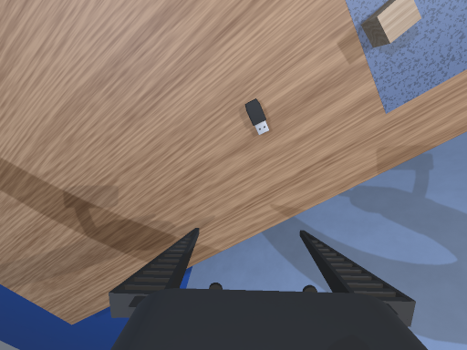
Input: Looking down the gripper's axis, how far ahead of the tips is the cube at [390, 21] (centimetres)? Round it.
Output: 3
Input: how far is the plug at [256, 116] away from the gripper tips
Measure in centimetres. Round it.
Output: 12
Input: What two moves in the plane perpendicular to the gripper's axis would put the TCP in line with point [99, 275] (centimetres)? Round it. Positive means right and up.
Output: [-26, -17]
